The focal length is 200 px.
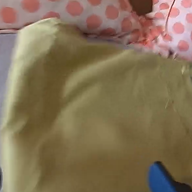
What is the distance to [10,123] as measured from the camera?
15.7 cm

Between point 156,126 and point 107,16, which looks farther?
point 107,16

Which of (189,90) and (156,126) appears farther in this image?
(189,90)

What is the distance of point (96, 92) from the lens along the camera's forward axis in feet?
0.753

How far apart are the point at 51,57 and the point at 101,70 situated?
0.064 meters

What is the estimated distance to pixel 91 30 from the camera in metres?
0.344

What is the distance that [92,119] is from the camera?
0.652ft

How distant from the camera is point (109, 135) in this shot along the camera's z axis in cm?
19.0

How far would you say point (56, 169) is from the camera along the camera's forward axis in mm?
146

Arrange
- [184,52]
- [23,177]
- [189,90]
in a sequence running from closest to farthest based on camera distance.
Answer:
[23,177] < [189,90] < [184,52]

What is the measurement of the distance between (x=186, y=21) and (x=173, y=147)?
12.58 inches

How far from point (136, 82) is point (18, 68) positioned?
0.502ft

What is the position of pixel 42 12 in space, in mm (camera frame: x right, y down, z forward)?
(-82, -136, 296)

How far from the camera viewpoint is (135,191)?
151 mm

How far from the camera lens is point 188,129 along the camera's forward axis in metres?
0.239

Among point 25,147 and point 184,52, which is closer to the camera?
point 25,147

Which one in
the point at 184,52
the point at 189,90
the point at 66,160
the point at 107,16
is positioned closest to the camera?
the point at 66,160

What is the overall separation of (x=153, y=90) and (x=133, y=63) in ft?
0.159

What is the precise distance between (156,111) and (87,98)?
8.9 cm

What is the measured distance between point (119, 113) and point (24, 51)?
0.126 m

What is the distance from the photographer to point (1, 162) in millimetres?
155

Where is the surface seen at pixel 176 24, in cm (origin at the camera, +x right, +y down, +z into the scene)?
(18.3, -16.2, 40.9)

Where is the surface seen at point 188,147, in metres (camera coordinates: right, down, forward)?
(0.109, 0.058, 0.212)
